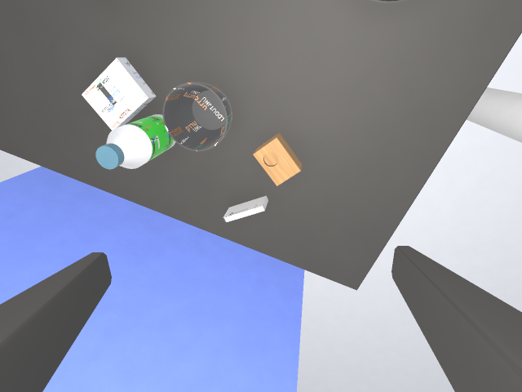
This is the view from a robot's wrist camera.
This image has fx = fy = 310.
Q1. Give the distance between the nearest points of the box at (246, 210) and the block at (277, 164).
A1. 0.038 m.

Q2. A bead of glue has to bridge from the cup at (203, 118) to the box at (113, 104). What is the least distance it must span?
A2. 0.050 m.

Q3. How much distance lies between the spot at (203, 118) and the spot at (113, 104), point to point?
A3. 0.139 m.

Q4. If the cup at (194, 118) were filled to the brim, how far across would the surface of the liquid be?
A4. 0.087 m.

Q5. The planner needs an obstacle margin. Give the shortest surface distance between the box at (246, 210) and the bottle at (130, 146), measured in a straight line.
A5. 0.141 m.

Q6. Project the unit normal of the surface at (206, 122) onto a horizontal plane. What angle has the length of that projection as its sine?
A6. 0°.

